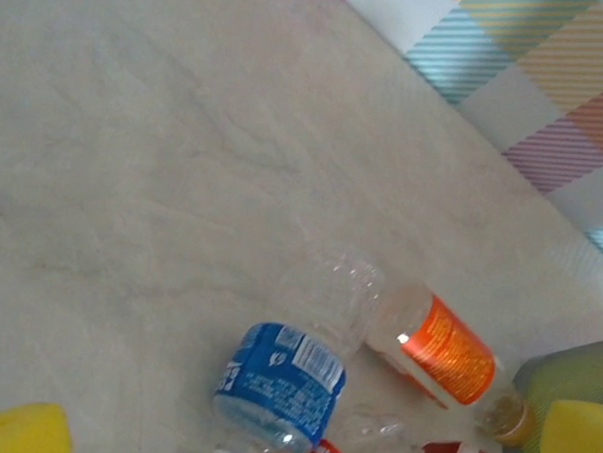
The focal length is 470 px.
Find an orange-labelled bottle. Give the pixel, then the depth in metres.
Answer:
(441,348), 0.309 metres

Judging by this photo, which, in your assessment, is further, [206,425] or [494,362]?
[494,362]

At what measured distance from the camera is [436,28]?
0.504 m

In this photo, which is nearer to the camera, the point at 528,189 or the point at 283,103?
the point at 283,103

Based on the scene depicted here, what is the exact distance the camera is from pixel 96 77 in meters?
0.313

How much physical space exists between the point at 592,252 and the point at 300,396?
54.4 cm

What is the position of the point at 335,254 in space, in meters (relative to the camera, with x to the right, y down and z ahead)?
(0.026, 0.022, 0.366)

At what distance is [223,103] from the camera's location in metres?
0.364

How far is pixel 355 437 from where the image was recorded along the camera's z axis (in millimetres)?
266

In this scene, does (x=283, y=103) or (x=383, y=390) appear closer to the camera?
(x=383, y=390)

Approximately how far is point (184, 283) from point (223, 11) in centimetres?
24.3

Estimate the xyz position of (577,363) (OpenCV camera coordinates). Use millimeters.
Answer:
(232, 115, 389)

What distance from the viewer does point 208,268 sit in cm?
30.4

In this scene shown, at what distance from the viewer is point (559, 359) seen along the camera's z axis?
0.412m

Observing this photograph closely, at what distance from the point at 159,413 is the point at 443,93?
46.4 cm

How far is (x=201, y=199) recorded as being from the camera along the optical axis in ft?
1.052

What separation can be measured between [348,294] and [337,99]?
0.192m

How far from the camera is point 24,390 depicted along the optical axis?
0.734 feet

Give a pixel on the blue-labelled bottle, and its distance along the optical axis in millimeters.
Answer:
(277,378), 235 millimeters
